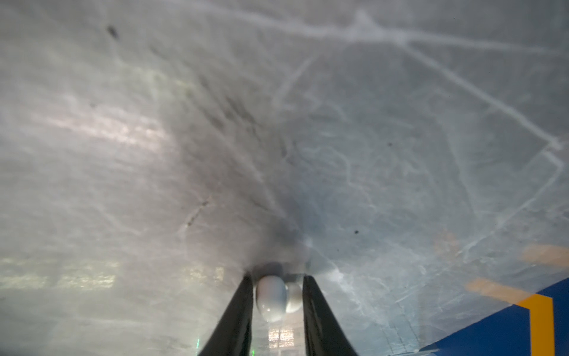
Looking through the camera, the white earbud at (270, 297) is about 0.086 m away.
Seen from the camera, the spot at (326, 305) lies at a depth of 0.074 m.
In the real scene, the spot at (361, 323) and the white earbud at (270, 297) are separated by 0.129 m, point to point.
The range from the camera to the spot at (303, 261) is 0.093 m.
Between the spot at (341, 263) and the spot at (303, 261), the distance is 0.022 m.
